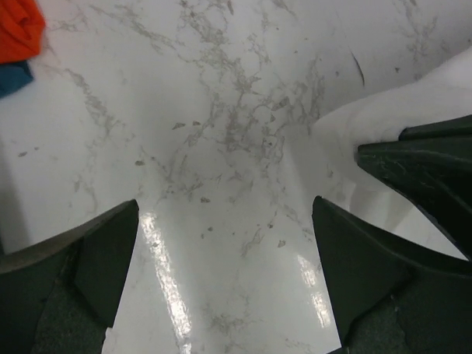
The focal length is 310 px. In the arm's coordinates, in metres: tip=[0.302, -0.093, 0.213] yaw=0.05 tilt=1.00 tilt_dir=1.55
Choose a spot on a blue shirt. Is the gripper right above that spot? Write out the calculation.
Blue shirt: at (1, 82)
Spot straight below the gripper: (207, 204)
Offset right in the picture ≈ -0.215 m
Offset up in the picture ≈ 0.128 m
Picture right, in the arm's axes = (cos(yaw), sin(yaw)) = (cos(0.05), sin(0.05)) = (0.999, 0.050)
Picture up, in the arm's axes = (-sin(yaw), cos(yaw)) = (-0.050, 0.999)
Move = offset right × picture right + offset up × picture up = -0.215 × (0.999, 0.050) + 0.128 × (-0.050, 0.999) = (-0.221, 0.117) m
Goal = tip + move = (0.302, -0.093) + (-0.221, 0.117) = (0.081, 0.024) m
Length of the move = √((-0.221)² + 0.117²) = 0.250 m
Lined up (within 0.02 m)? 0.250 ≥ 0.02, so no
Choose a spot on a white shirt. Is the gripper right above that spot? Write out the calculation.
White shirt: at (386, 113)
Spot straight below the gripper: (207, 204)
Offset right in the picture ≈ 0.082 m
Offset up in the picture ≈ 0.046 m
Picture right, in the arm's axes = (cos(yaw), sin(yaw)) = (cos(0.05), sin(0.05)) = (0.999, 0.050)
Picture up, in the arm's axes = (-sin(yaw), cos(yaw)) = (-0.050, 0.999)
Move = offset right × picture right + offset up × picture up = 0.082 × (0.999, 0.050) + 0.046 × (-0.050, 0.999) = (0.080, 0.050) m
Goal = tip + move = (0.302, -0.093) + (0.080, 0.050) = (0.382, -0.043) m
Length of the move = √(0.080² + 0.050²) = 0.094 m
Lined up (within 0.02 m)? 0.094 ≥ 0.02, so no
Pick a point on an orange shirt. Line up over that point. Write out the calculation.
Orange shirt: at (17, 19)
Spot straight below the gripper: (207, 204)
Offset right in the picture ≈ -0.201 m
Offset up in the picture ≈ 0.194 m
Picture right, in the arm's axes = (cos(yaw), sin(yaw)) = (cos(0.05), sin(0.05)) = (0.999, 0.050)
Picture up, in the arm's axes = (-sin(yaw), cos(yaw)) = (-0.050, 0.999)
Move = offset right × picture right + offset up × picture up = -0.201 × (0.999, 0.050) + 0.194 × (-0.050, 0.999) = (-0.210, 0.184) m
Goal = tip + move = (0.302, -0.093) + (-0.210, 0.184) = (0.092, 0.091) m
Length of the move = √((-0.210)² + 0.184²) = 0.279 m
Already lined up (within 0.02 m)? 0.279 ≥ 0.02, so no
